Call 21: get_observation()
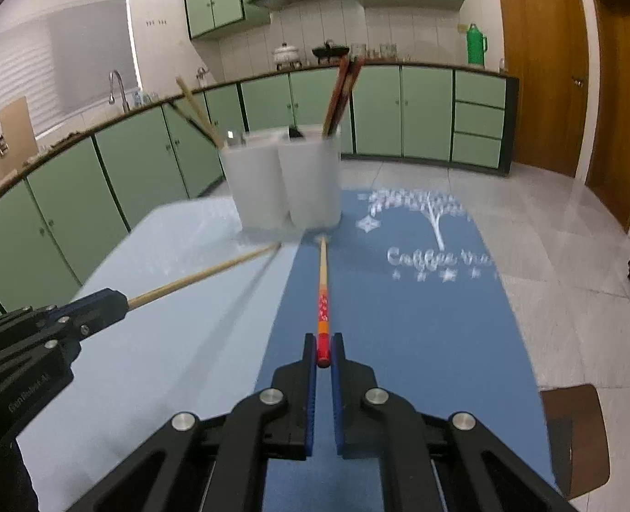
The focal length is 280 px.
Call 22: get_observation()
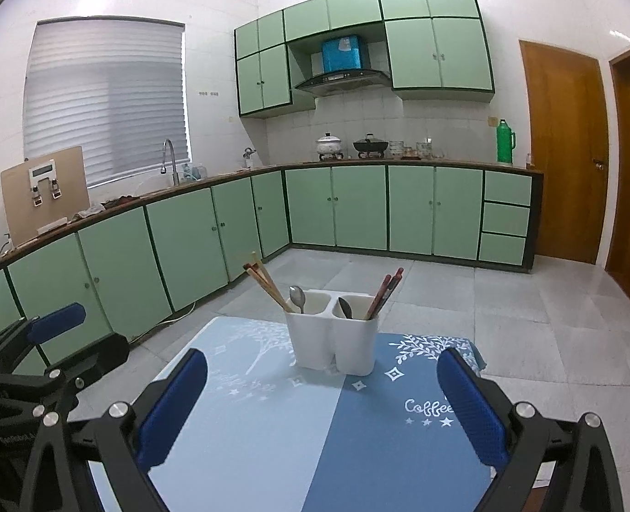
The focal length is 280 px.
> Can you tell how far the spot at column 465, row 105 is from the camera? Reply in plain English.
From the lens, the spot at column 465, row 105 is about 195.1 centimeters away.
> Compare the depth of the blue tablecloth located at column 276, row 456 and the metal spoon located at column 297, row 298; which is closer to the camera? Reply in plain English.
For the blue tablecloth located at column 276, row 456 versus the metal spoon located at column 297, row 298, closer to the camera is the blue tablecloth.
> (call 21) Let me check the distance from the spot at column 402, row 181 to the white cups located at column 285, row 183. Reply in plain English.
Measured point to point, the spot at column 402, row 181 and the white cups located at column 285, row 183 are 155.2 centimeters apart.
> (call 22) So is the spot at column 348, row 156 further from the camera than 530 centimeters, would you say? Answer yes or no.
no
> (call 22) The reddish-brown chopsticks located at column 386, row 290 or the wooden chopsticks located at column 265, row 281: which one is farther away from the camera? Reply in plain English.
Of the reddish-brown chopsticks located at column 386, row 290 and the wooden chopsticks located at column 265, row 281, the more remote from the camera is the wooden chopsticks.
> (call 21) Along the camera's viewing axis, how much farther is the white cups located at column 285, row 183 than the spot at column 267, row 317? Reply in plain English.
The extra depth of the white cups located at column 285, row 183 over the spot at column 267, row 317 is 8.3 centimeters.
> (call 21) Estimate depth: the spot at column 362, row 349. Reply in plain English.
From where the picture was taken, the spot at column 362, row 349 is about 21.7 centimeters away.
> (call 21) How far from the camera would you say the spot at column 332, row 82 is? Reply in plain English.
The distance between the lens and the spot at column 332, row 82 is 178.3 centimeters.
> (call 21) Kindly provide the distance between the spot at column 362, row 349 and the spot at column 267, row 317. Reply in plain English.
From the spot at column 362, row 349 to the spot at column 267, row 317 it is 9.4 centimeters.
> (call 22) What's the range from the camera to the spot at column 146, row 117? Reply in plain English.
The camera's distance to the spot at column 146, row 117 comes out to 172.4 centimeters.
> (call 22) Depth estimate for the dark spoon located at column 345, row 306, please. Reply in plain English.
The z-distance from the camera to the dark spoon located at column 345, row 306 is 44.4 centimeters.
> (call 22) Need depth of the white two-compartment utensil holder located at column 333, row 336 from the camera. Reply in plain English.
The depth of the white two-compartment utensil holder located at column 333, row 336 is 43.0 centimeters.
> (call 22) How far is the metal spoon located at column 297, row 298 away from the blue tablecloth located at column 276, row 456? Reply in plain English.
The straight-line distance between the metal spoon located at column 297, row 298 and the blue tablecloth located at column 276, row 456 is 25.9 centimeters.
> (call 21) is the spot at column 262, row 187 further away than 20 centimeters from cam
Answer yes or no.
yes
